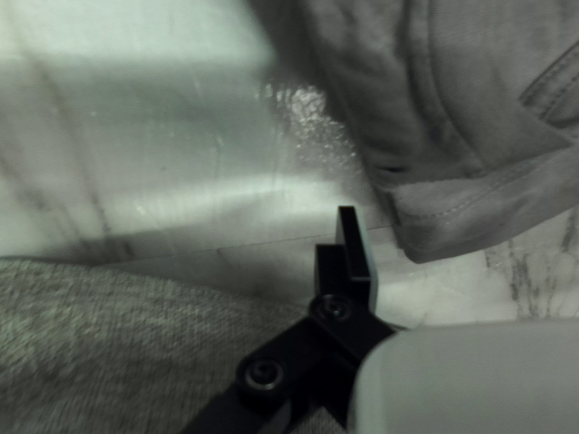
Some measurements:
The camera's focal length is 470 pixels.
What is the distance between the camera and the garment located at (484,116)? Use centimeters.
Answer:
Around 13.6 centimeters
distance from camera to the spot at (414,236)? Use centimeters.
Answer:
Around 18.1 centimeters
what depth is the spot at (578,107) at
Use centimeters.
Answer:
Around 14.6 centimeters
Find the depth of the spot at (369,115). Use centimeters.
Answer:
Around 14.0 centimeters
